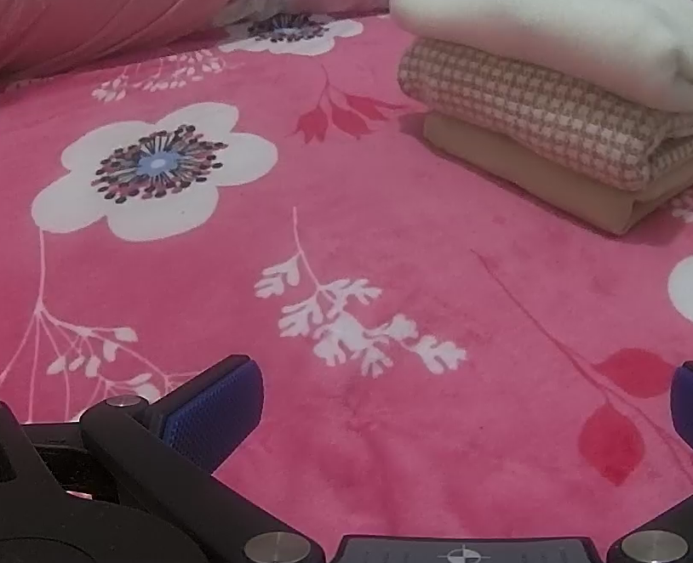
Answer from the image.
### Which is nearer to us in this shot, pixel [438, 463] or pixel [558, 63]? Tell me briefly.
Pixel [438, 463] sits closer.

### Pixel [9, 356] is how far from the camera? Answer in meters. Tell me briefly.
The depth is 0.385m.

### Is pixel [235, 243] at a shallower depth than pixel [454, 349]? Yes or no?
no

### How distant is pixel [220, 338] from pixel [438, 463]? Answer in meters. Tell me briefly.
Roughly 0.161m in a straight line.

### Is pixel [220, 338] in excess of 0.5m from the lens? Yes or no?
no

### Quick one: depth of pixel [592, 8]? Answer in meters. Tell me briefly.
That's 0.410m.

